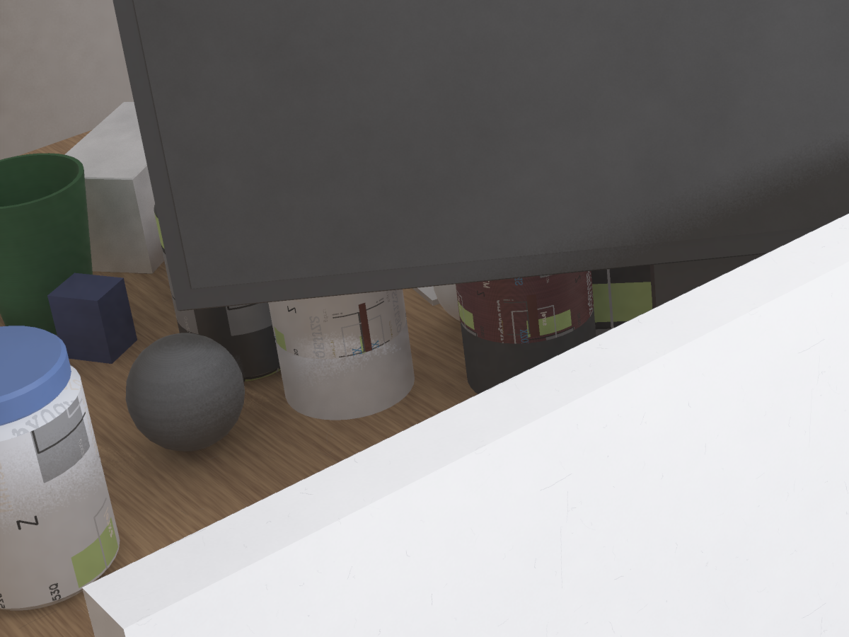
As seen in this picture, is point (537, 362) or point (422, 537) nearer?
point (422, 537)

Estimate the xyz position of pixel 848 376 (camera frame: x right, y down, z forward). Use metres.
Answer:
(0.120, 0.016, 0.494)

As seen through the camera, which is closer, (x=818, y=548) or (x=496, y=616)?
(x=496, y=616)

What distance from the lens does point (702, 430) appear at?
0.463 m

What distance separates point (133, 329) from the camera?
109.0 centimetres

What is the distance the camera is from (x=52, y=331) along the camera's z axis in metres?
1.112

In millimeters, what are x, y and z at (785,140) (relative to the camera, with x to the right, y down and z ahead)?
(162, -80, 784)

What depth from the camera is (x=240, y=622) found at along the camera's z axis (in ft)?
1.276

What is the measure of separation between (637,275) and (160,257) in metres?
0.353

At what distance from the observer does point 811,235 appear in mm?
493

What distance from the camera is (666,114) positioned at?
30.66 inches

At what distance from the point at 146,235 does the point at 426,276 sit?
15.48 inches

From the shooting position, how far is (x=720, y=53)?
765mm

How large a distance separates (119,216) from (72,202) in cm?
8.1

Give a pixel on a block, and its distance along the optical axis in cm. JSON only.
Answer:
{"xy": [93, 317], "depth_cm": 105.9}

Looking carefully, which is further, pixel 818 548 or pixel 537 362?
pixel 537 362

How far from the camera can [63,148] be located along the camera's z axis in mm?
1398

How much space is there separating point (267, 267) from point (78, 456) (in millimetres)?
132
